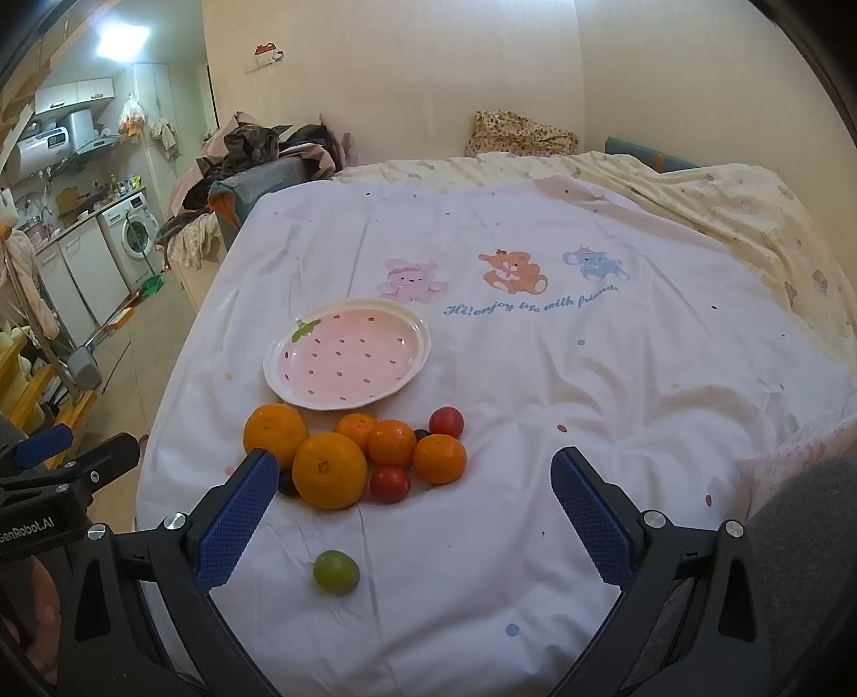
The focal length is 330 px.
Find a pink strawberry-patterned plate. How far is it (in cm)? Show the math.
Pixel: (348, 354)
Endpoints: (267, 380), (428, 329)
Size in the image = √((428 - 267)² + (380 - 329)²) = 169 px
Actual size ≈ 19.5 cm
Depth = focal length × actual size / size in the image = 330 × 19.5 / 169 = 38.1 cm
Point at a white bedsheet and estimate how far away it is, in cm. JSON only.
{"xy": [536, 376], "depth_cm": 33.7}
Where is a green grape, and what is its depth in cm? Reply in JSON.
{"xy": [336, 571], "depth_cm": 17.6}
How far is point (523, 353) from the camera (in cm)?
36.5
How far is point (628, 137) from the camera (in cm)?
115.8
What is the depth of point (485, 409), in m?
0.314
